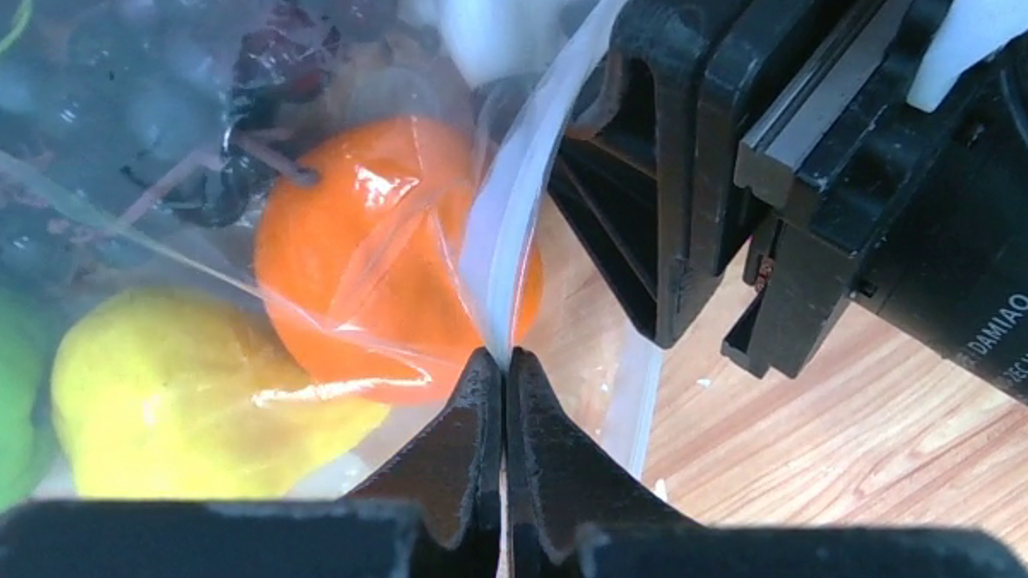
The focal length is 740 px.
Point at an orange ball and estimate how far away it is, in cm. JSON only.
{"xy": [361, 233], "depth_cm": 17.2}
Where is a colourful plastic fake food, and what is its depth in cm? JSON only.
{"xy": [194, 416], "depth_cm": 17.7}
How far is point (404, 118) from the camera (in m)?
0.179
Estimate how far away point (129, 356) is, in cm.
17.5
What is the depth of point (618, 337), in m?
0.251
